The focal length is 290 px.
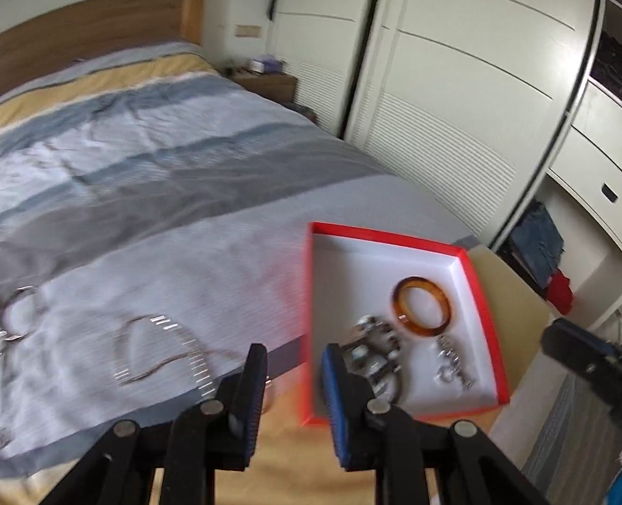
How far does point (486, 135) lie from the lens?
0.857 metres

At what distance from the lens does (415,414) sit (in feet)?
0.741

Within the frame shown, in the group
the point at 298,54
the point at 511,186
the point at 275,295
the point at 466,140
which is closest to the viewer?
the point at 275,295

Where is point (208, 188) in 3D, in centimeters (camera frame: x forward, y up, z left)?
(39.0, 9.2, 14.4)

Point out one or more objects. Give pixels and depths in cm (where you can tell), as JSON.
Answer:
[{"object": "dark ring", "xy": [373, 360]}, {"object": "silver watch", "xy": [453, 367], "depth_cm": 26.6}, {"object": "amber bangle", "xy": [422, 307]}, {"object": "silver chain necklace", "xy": [157, 355]}]

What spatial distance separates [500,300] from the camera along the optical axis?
350 millimetres

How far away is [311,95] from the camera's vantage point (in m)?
1.500

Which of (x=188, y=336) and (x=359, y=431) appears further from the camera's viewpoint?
(x=188, y=336)

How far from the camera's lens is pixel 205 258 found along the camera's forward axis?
0.299 metres

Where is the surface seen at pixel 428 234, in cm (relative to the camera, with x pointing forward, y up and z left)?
(41.1, 2.8, -17.5)

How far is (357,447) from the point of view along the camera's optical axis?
0.063 meters

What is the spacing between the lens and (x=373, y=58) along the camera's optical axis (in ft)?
3.639

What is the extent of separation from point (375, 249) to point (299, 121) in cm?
46.5

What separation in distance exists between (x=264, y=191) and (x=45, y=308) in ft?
1.068

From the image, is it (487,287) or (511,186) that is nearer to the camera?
(487,287)

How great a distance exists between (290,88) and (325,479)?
1.791 m

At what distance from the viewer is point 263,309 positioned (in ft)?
0.894

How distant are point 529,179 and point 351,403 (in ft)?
3.510
